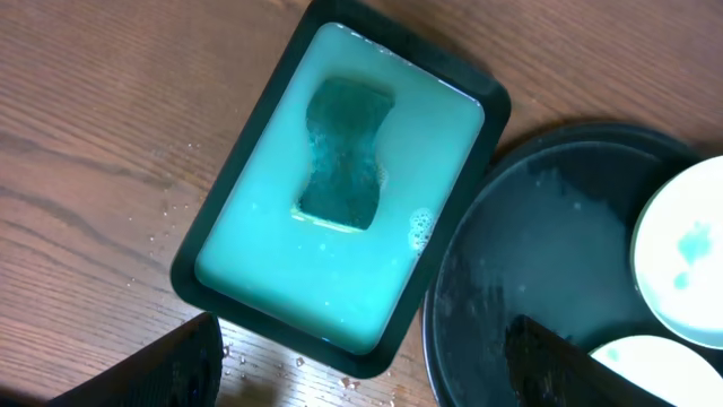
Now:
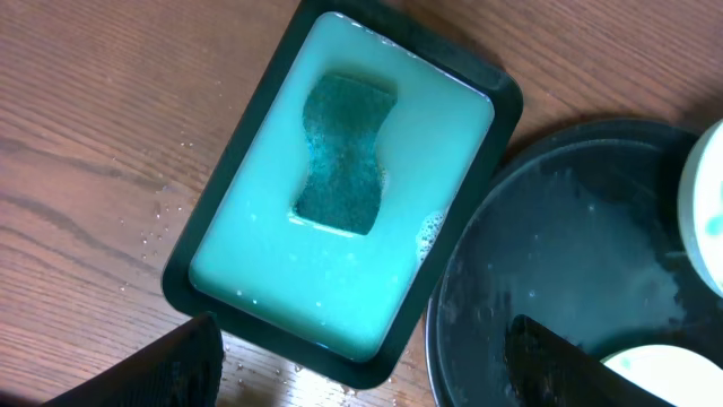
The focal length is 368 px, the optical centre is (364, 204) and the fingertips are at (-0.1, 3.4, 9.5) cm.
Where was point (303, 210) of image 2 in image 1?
[306, 206]
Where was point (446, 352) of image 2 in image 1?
[443, 344]
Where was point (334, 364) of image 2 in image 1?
[335, 357]
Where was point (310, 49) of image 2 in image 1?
[312, 56]
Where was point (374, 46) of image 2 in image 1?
[372, 55]
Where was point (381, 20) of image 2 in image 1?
[379, 31]
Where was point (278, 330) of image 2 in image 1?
[281, 324]
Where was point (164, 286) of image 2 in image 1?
[172, 280]
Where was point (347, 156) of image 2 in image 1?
[347, 155]
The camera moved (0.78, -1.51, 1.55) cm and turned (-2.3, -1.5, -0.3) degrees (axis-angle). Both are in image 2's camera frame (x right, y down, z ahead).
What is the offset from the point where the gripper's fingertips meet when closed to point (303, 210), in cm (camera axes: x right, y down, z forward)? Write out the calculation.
In image 1: (306, 206)
Lens distortion: small
Without the rotation = (306, 206) rotated by (2.3, 1.5, 0.3) degrees = (316, 191)
Disparity in y = 191 - 210 = -19 px
Pixels from centre = 191 - 204 = -13 px
Depth = (focal length * move down - pixels from centre * move ahead) / disparity = (368 * (-1.51) - (-13) * 1.55) / (-19) = (-555.68 - (-20.15)) / (-19) = -535.53 / (-19) = 28.2 cm
Right of the camera = (x - centre x) * depth / focal length = (303 - 364) * 28.2 / 368 = -4.7 cm
Down from the camera = (y - centre y) * depth / focal length = (210 - 204) * 28.2 / 368 = 0.5 cm
From the fingertips = (right, down, depth) - fingertips = (-4.7, 0.5, 28.2) - (-0.1, 3.4, 9.5) = (-4.6, -2.9, 18.7) cm
If I closed now, would that point be between the fingertips? no
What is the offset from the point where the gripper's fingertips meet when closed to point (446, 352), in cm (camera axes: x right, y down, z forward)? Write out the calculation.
In image 1: (443, 344)
Lens distortion: small
Without the rotation = (443, 344) rotated by (2.3, 1.5, 0.3) degrees = (451, 329)
Disparity in y = 329 - 352 = -23 px
Pixels from centre = 329 - 204 = 125 px
Depth = (focal length * move down - pixels from centre * move ahead) / disparity = (368 * (-1.51) - 125 * 1.55) / (-23) = (-555.68 - 193.75) / (-23) = -749.43 / (-23) = 32.6 cm
Right of the camera = (x - centre x) * depth / focal length = (446 - 364) * 32.6 / 368 = 7.3 cm
Down from the camera = (y - centre y) * depth / focal length = (352 - 204) * 32.6 / 368 = 13.1 cm
From the fingertips = (right, down, depth) - fingertips = (7.3, 13.1, 32.6) - (-0.1, 3.4, 9.5) = (7.4, 9.7, 23.1) cm
If I closed now, would that point be between the fingertips? no
